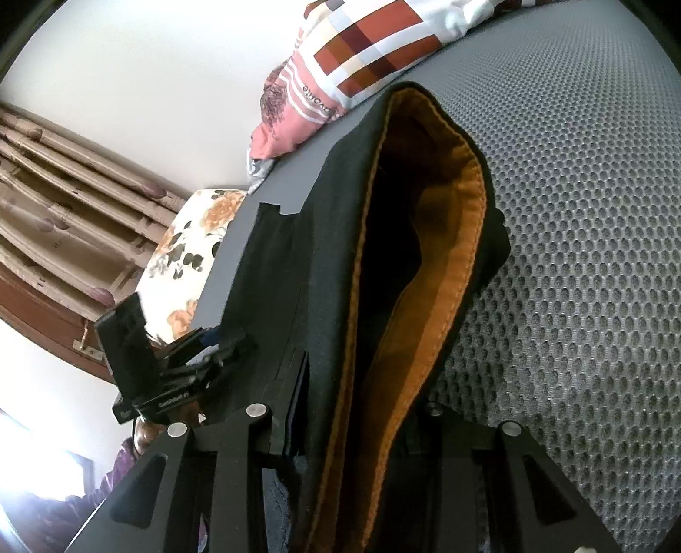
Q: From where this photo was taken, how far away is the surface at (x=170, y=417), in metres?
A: 0.168 m
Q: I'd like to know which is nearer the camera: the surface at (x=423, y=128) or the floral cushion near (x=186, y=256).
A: the surface at (x=423, y=128)
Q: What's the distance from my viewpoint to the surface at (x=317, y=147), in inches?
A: 15.8 in
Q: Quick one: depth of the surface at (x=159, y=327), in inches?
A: 27.2 in
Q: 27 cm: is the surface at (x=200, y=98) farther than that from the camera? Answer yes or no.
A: yes
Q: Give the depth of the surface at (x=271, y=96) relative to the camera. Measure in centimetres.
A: 42.1 cm
